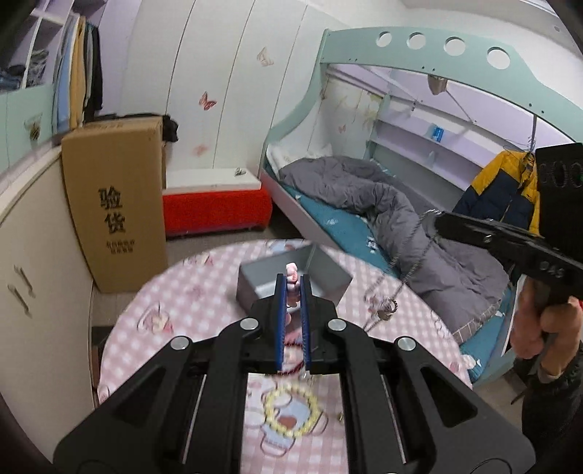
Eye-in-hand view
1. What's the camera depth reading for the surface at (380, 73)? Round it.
124 cm
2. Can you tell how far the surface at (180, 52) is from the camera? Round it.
94 cm
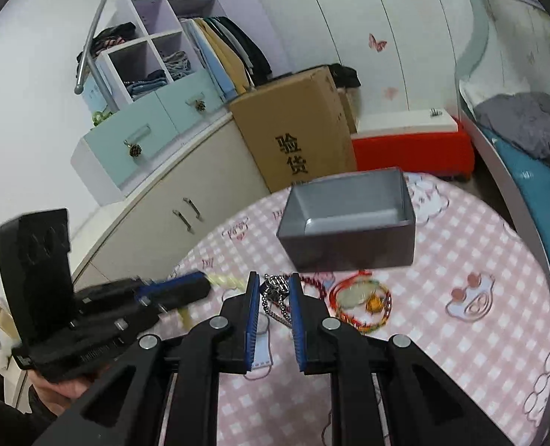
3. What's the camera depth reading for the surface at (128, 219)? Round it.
62 cm
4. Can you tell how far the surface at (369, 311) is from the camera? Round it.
20 cm
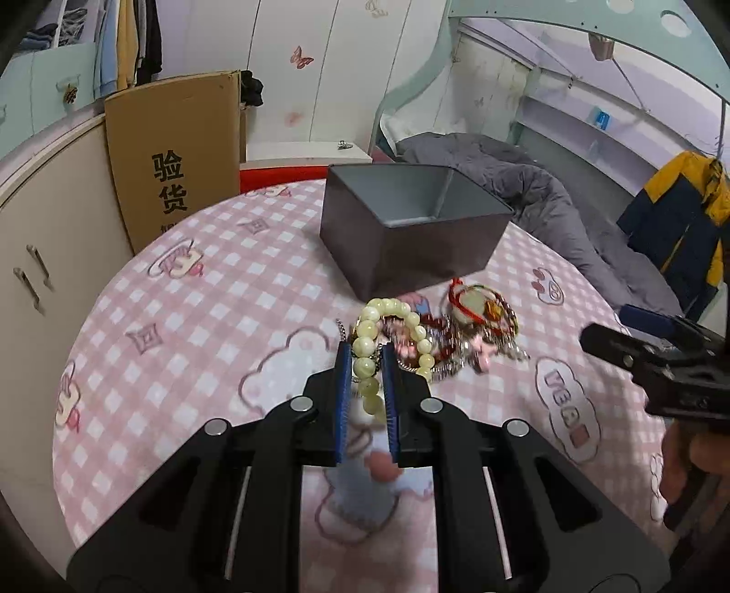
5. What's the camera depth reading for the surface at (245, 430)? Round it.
7 cm
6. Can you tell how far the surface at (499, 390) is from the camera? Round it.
17 cm
